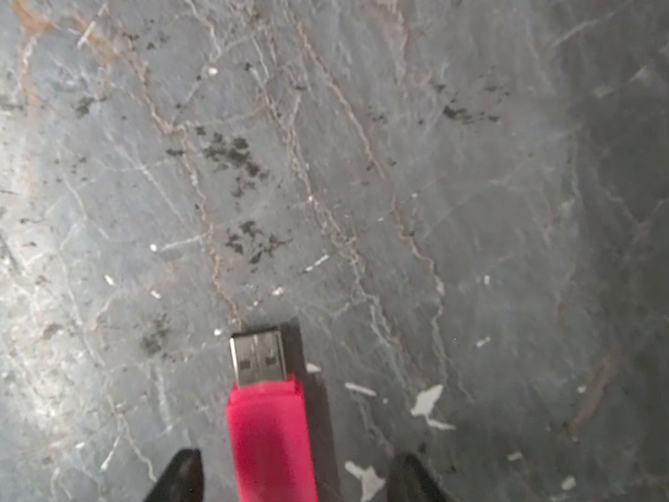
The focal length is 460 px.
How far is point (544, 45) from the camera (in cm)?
11.0
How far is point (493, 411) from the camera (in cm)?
11.8
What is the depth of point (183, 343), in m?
0.116
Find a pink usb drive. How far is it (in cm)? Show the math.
Pixel: (263, 410)
Edge pixels: (232, 457), (309, 446)
Size in pixels = √((309 - 232)² + (457 - 446)²) = 78 px
Physical size ≈ 1.8 cm
Depth = focal length × physical size / size in pixels = 460 × 1.8 / 78 = 10.6 cm
